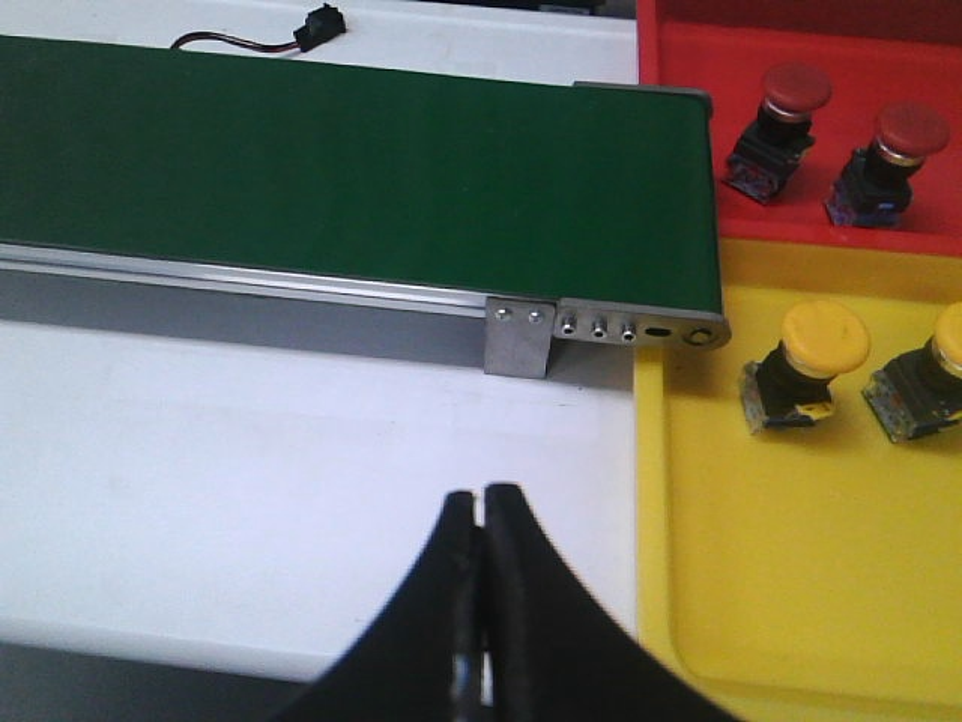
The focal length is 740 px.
In the wrist camera, up or down from the end effector centerline, how far is the red button seen at (797, 86), in mm? Reply in plain English.
In the eye-in-hand camera, the up/down gap between the gripper's aim and the red button seen at (797, 86) is 59 mm up.

How far to the left or right of where the gripper is pointing is the yellow tray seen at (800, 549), in mm? Reply in plain English.
To be in line with the yellow tray, the fingertips should slide 148 mm right.

Does the red button seen at (797, 86) lie on the left-hand or right-hand side of the gripper? Reply in plain English.
The red button seen at (797, 86) is positioned to the gripper's right.

Left of the end effector or right of it, where's the yellow button seen at (827, 339)? Reply in plain English.
With respect to the fingers, the yellow button seen at (827, 339) is located on the right.

How far to go forward till I'm level with the yellow button seen at (827, 339), in mm? Reply in plain English.
Counting only the direction the gripper points, the yellow button seen at (827, 339) is ahead of the jaw tips by 207 mm.

Determine the vertical component, in the gripper camera image, of the yellow tray's offset from the gripper's pointing line. Report lengths in mm. Reply in plain English.
The vertical component of the yellow tray's offset from the gripper axis, in the wrist image, is 143 mm down.

